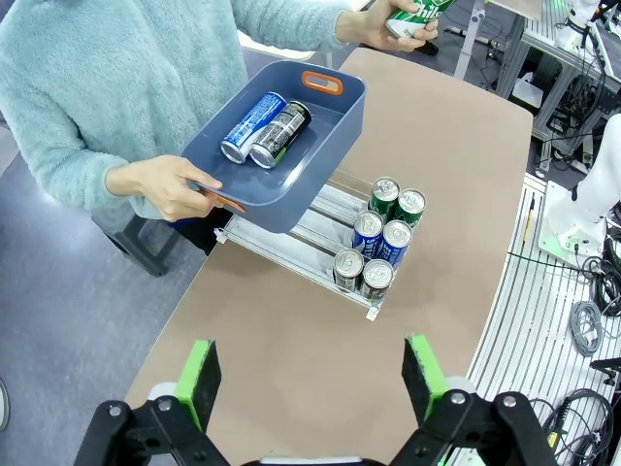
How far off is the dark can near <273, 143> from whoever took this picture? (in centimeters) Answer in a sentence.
As far as I can tell, the dark can near <273, 143> is 51.7cm from the camera.

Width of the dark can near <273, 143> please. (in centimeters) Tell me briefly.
The estimated width of the dark can near <273, 143> is 4.5cm.

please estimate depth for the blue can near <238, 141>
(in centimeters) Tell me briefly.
The depth of the blue can near <238, 141> is 52.4cm.

